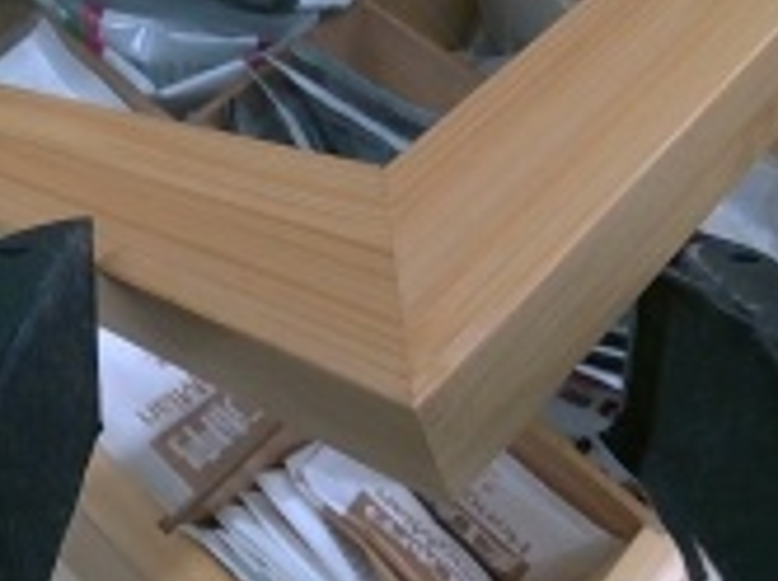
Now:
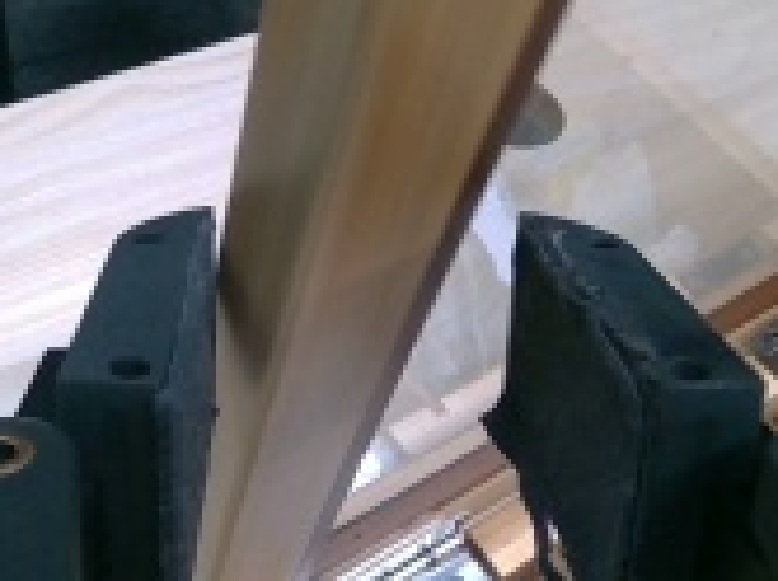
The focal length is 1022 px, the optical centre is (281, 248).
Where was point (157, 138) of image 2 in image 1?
out of view
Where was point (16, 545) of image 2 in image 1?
on the gripper
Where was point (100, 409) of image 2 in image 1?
on the gripper
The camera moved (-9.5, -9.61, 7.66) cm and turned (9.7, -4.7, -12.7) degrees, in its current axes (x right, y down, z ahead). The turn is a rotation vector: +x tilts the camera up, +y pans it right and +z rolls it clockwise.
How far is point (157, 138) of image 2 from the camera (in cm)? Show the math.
Match in image 1: out of view, so can't triangulate
Estimated depth ≈ 38.6 cm
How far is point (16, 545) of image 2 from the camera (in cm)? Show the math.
Match in image 1: it moves with the camera, so can't triangulate
Estimated depth ≈ 6.1 cm
